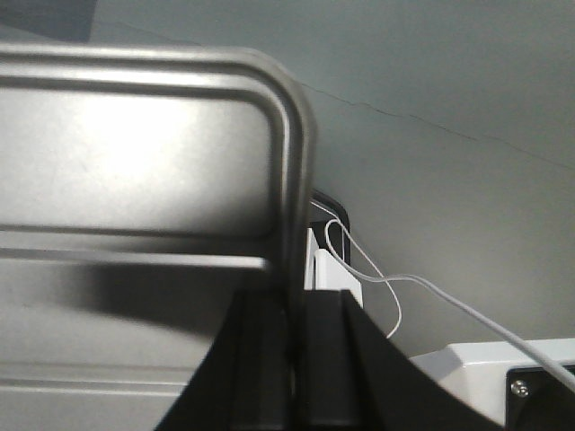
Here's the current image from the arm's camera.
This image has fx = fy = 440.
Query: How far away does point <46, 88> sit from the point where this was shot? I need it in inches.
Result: 4.8 inches
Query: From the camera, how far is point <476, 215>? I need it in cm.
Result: 97.8 centimeters
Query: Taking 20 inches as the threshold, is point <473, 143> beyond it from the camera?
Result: yes
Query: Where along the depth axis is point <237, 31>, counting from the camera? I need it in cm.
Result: 107.8 centimeters
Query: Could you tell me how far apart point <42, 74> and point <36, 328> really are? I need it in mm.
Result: 83 millimeters
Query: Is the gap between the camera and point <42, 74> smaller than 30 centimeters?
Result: yes
